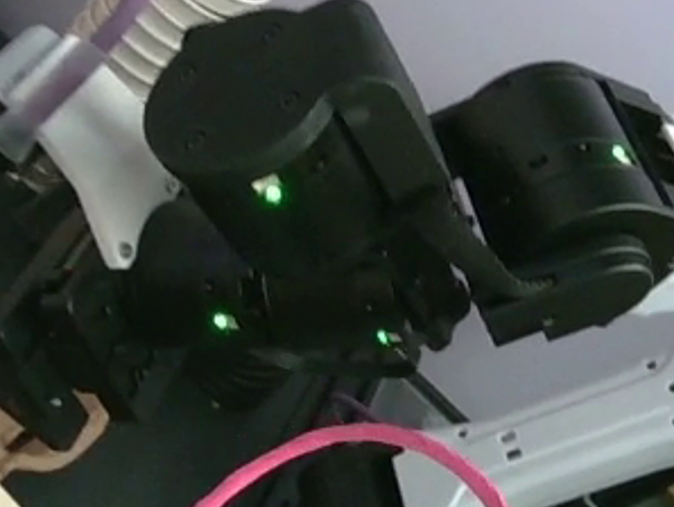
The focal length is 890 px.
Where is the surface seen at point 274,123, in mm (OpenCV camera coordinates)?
(-16, -33, 226)

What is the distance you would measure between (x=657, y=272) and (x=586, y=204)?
47 mm

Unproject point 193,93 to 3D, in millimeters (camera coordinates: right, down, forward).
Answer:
(-39, -43, 242)

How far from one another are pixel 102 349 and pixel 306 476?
0.242 metres

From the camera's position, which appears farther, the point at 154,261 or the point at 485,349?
the point at 485,349

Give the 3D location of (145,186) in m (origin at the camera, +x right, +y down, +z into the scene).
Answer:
(-0.068, -0.024, 0.318)

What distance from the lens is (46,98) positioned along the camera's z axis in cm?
29.0

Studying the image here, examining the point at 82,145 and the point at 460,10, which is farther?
the point at 460,10

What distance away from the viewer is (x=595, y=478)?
47.2cm

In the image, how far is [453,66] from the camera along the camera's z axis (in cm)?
70.2

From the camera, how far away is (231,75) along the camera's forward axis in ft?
0.789

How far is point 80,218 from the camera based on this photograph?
1.076ft

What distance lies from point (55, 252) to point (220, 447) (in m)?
0.348

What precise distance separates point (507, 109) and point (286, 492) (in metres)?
0.412

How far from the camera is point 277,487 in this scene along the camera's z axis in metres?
0.629

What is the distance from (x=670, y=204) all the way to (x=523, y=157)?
4.8 cm

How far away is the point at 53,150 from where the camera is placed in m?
0.294

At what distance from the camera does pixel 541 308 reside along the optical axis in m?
0.274

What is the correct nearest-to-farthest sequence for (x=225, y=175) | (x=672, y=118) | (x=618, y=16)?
(x=225, y=175)
(x=672, y=118)
(x=618, y=16)

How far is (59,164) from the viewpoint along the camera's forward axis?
299 millimetres

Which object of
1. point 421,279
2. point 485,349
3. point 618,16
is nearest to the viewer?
point 421,279

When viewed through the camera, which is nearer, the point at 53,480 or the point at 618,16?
the point at 53,480

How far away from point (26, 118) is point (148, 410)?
11.7 centimetres
